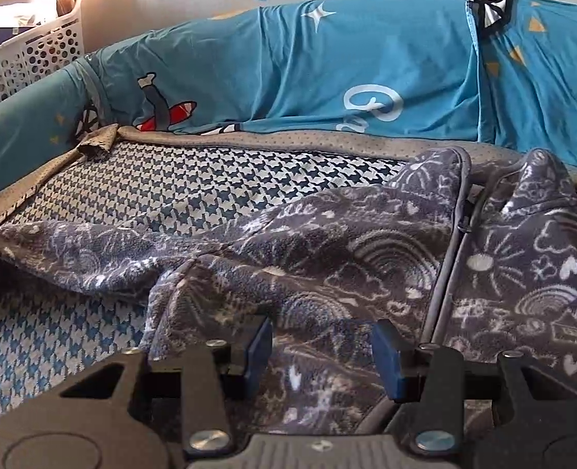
Find the distance between pixel <254, 102> and the camera. (in m)
Answer:
approx. 0.516 meters
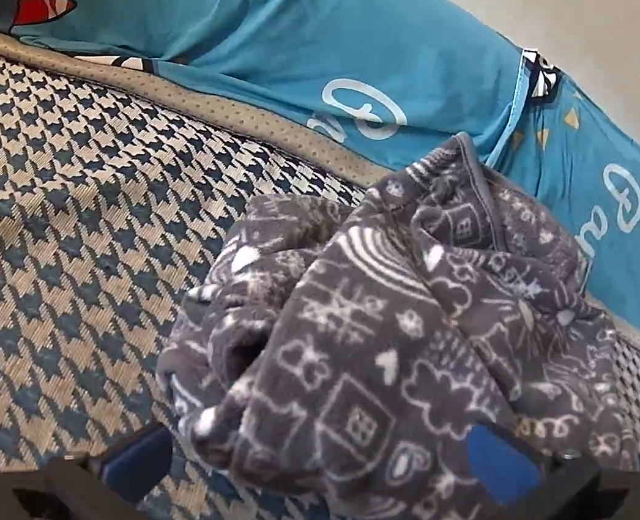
Find the distance between pixel <444, 210> and the camera. (in m)
Answer:
approx. 0.264 meters
